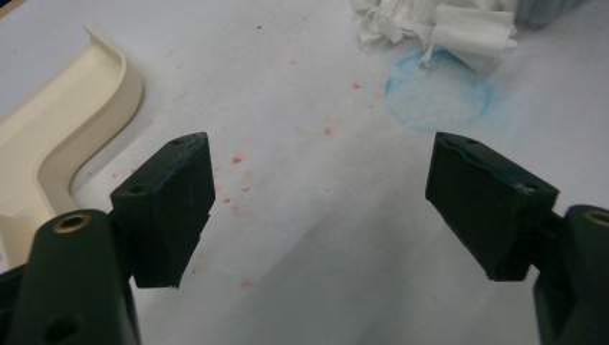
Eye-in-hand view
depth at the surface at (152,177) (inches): 3.1
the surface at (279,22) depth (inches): 7.7
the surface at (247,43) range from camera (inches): 7.6
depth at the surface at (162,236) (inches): 2.9
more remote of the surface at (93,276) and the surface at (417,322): surface at (417,322)
